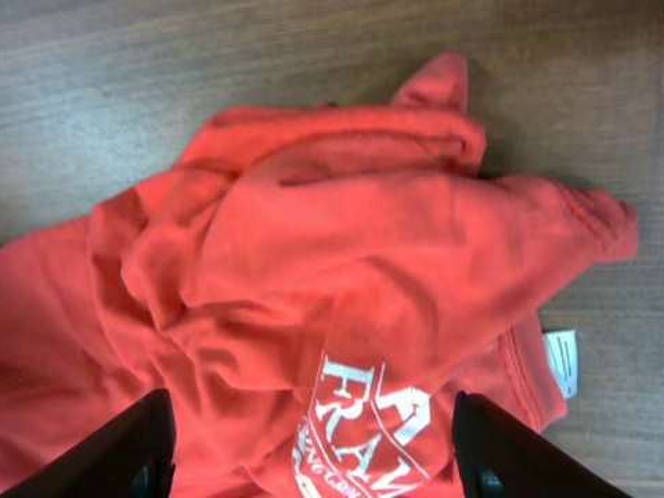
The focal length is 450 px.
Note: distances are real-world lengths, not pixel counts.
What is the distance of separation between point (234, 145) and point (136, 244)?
0.074 m

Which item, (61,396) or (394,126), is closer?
(394,126)

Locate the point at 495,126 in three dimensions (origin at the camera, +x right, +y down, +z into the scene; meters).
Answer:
(0.076, -0.057, 0.209)

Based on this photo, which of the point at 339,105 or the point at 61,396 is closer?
the point at 339,105

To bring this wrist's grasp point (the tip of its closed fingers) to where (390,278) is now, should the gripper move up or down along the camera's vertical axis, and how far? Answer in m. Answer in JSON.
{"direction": "up", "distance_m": 0.022}

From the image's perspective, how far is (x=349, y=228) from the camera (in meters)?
0.191

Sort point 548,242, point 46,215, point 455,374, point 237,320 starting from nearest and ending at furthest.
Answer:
point 548,242 → point 455,374 → point 237,320 → point 46,215

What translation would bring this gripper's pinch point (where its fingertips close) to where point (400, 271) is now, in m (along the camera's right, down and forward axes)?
(0.031, -0.025, 0.099)

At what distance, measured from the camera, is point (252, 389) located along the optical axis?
228 mm

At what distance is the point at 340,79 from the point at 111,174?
13.8 centimetres

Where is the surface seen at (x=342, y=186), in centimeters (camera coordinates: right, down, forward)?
(0.4, -2.6, 18.8)

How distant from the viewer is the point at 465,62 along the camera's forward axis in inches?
7.74

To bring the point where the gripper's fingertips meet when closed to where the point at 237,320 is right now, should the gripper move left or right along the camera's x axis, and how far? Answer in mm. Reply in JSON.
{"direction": "left", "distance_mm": 46}

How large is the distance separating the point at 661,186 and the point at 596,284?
5.2 centimetres

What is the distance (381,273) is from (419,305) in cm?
2.1

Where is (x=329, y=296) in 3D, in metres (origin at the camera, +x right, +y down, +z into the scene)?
(-0.001, 0.022, 0.211)

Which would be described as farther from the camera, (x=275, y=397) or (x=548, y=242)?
(x=275, y=397)

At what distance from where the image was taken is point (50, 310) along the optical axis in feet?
0.879

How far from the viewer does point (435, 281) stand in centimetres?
19.2

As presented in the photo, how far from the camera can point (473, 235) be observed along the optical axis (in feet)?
0.602

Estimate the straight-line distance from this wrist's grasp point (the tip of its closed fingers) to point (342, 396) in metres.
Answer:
0.113

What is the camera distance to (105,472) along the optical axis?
2.52 inches

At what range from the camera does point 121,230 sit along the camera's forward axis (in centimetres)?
24.4

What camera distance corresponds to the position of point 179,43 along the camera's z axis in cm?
22.6

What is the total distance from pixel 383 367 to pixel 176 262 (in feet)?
0.387

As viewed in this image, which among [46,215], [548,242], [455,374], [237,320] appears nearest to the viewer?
[548,242]

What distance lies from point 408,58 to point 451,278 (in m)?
0.104
